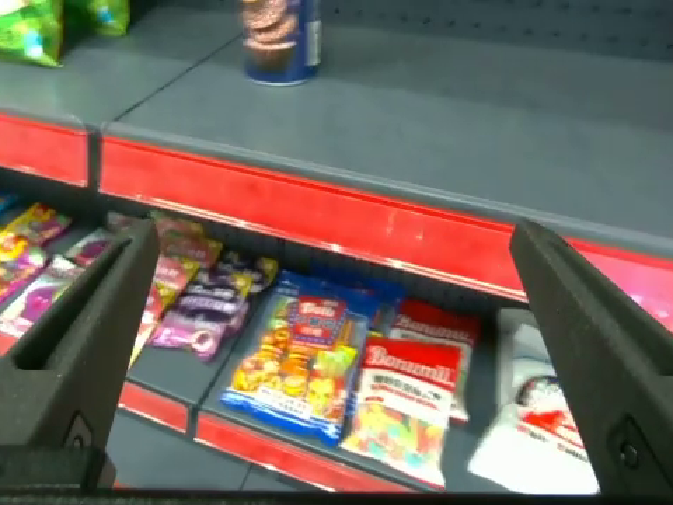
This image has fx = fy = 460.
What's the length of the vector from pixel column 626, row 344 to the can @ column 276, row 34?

33.3 cm.

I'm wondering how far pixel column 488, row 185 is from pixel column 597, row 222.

5.9 cm.

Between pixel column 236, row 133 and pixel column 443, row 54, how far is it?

24.8 cm.

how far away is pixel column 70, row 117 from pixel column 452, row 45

35.8 cm.

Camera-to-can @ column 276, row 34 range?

34.7 cm.

